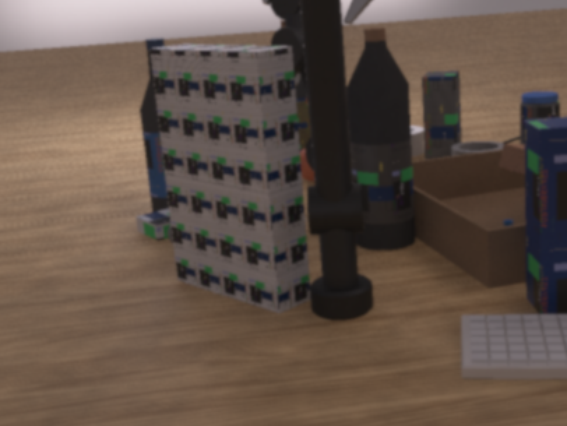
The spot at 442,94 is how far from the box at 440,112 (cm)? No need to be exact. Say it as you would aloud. Four centimetres.
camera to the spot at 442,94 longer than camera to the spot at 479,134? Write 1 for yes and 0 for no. 0
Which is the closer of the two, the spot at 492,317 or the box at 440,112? The spot at 492,317.
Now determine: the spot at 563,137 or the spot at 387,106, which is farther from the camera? The spot at 387,106.
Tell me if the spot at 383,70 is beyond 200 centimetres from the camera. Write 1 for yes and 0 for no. 0
